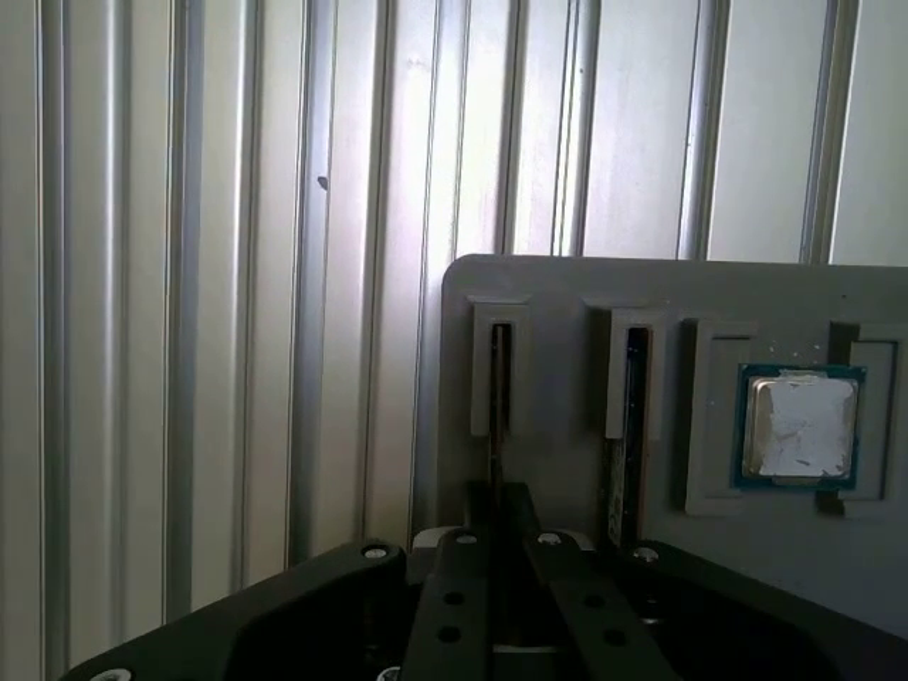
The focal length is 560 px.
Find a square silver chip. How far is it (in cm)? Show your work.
Position in the image: (802, 412)
Edges: (796, 484), (804, 372)
Span in the image = sqrt((804 - 796)^2 + (484 - 372)^2) = 112 px
Physical span: about 3.3 cm
Depth = focal length * physical span / span in the image = 560 * 3.3 / 112 = 16.5 cm
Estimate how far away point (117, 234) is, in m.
0.17
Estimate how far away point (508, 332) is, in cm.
15.4
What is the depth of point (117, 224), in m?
0.17
